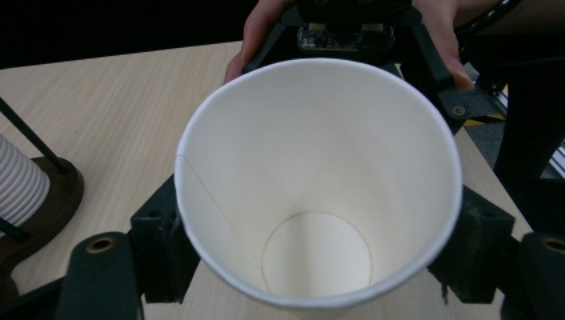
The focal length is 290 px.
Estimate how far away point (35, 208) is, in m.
0.222
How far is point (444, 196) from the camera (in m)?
0.066
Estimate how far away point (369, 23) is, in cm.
15.1
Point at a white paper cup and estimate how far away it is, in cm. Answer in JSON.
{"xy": [319, 183], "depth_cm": 12.8}
